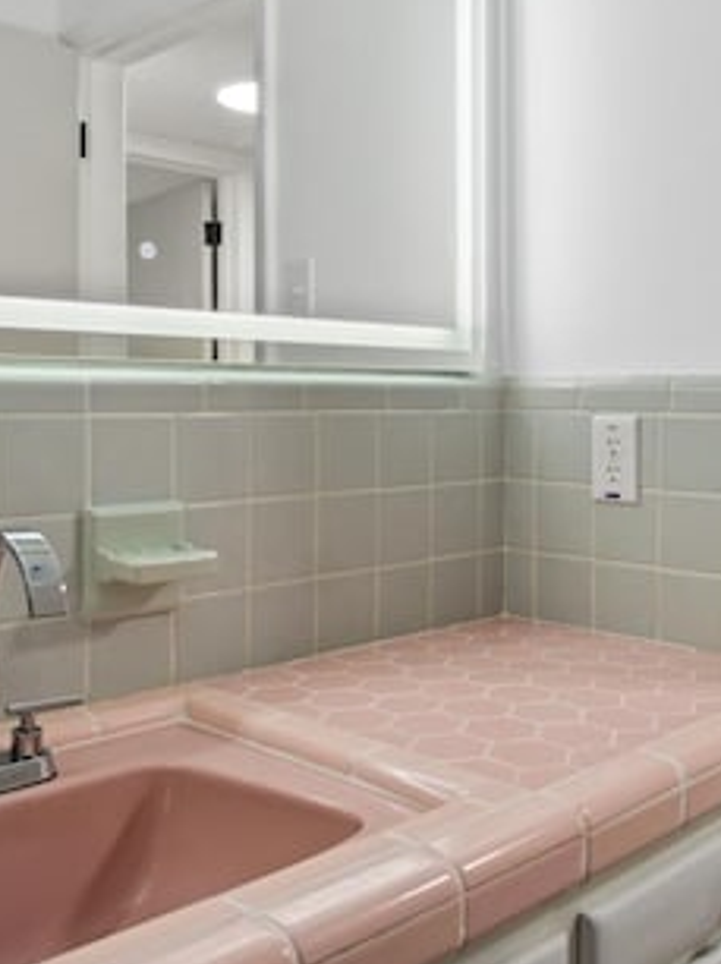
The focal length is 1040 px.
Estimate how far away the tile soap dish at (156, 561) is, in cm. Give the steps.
Edge pixels: (78, 555), (218, 555)
Actual size ~ 15.5 cm
Size in the image = 218 - 78 = 140 px
Depth = focal length * actual size / size in the image = 1040 * 15.5 / 140 = 115.1 cm
